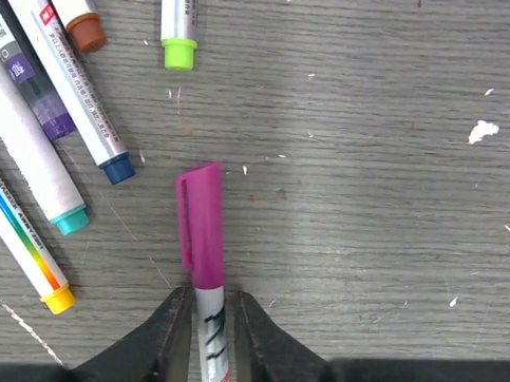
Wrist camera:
How wide does the magenta cap seen at x=199, y=187 measure (cm)? Format: JSON
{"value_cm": 1.4}
If you measured straight from the magenta cap seen at x=199, y=187 to the green cap seen at x=180, y=50 with a ruler, what would you get (cm)? Format: JSON
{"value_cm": 4.1}
Whats the length of the magenta cap seen at x=199, y=187
In cm, please. Format: JSON
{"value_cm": 4.1}
